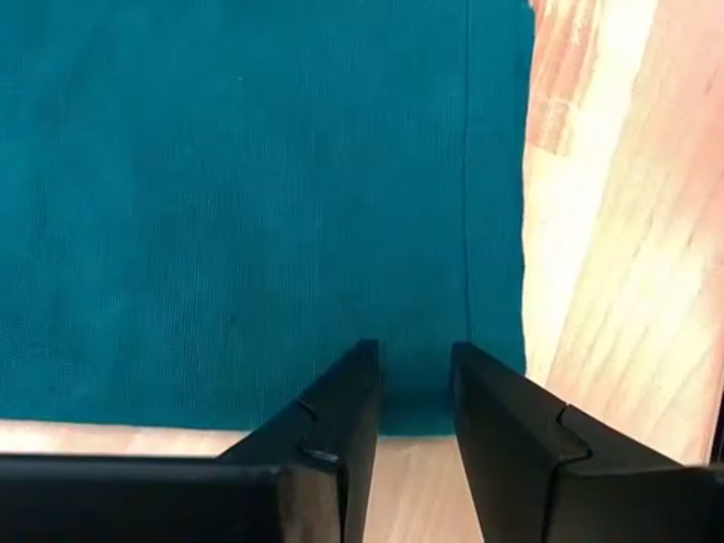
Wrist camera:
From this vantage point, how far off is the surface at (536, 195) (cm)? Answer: 13.5 cm
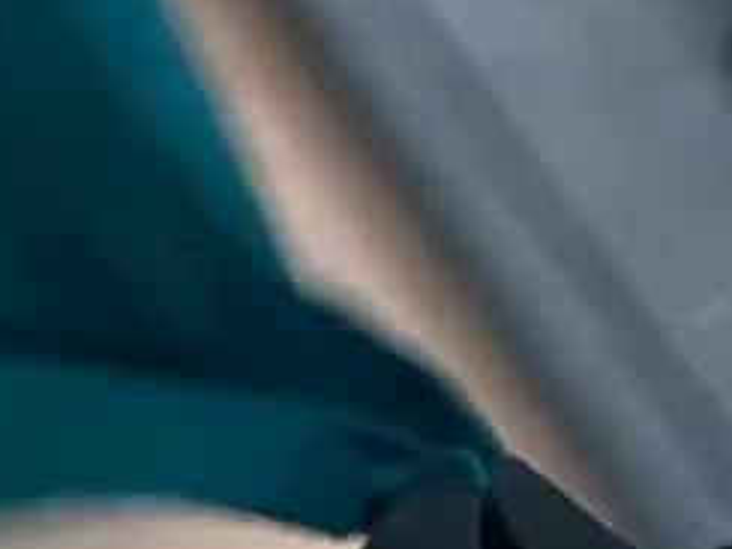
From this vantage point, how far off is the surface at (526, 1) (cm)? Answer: 223.5 cm
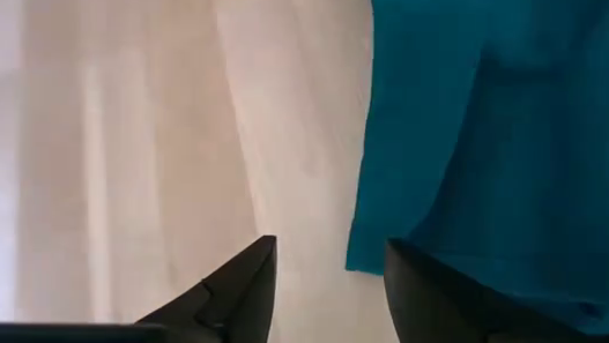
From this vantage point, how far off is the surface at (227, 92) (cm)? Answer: 20.9 cm
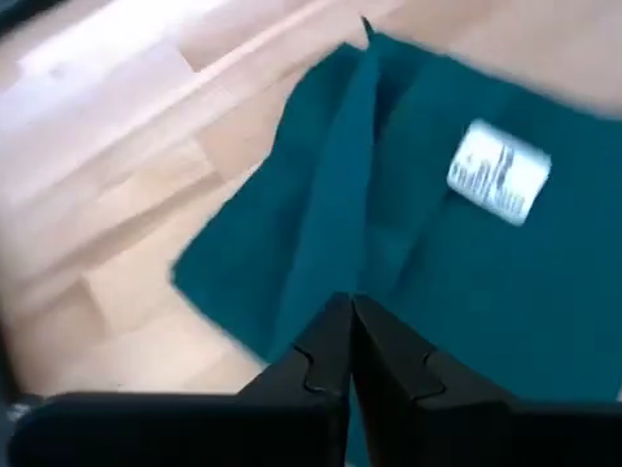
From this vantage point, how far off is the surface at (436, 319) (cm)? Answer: 22.7 cm
